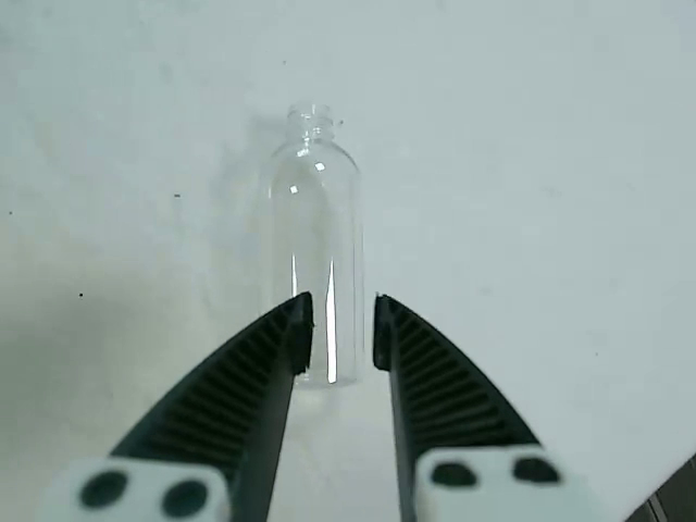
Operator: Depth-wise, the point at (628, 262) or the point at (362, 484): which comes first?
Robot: the point at (362, 484)
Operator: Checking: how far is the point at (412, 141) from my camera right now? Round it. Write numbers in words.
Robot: twenty-six centimetres
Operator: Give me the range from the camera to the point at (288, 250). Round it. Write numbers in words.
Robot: twenty-three centimetres
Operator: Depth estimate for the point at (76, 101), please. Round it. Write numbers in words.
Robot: twenty-one centimetres
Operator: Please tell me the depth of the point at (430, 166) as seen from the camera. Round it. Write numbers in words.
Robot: twenty-six centimetres
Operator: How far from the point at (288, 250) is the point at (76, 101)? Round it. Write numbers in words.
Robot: eleven centimetres
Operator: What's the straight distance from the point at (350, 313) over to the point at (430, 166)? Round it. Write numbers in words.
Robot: nine centimetres
